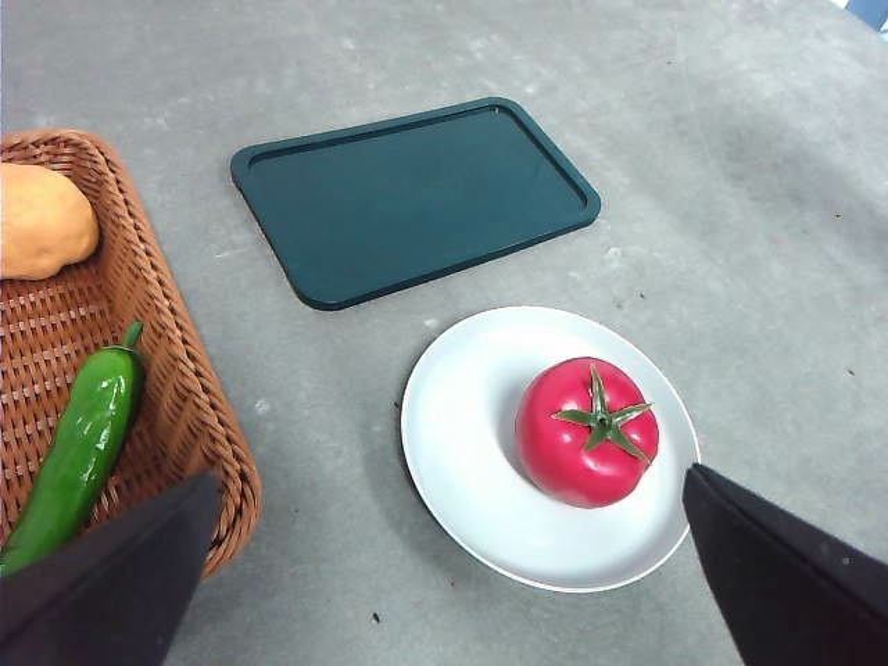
In which direction, leftward or rightward from the camera, would a sideways sweep of the green pepper at 90,429 bring it into contact with the tomato at 587,436?
=> rightward
Would pulling the basket at 60,318 to the right bring it closer to the centre of the photo?
=> yes
If the image were flipped top to bottom before planning, on which side, left or right, would the basket at 60,318 appear?
=> left
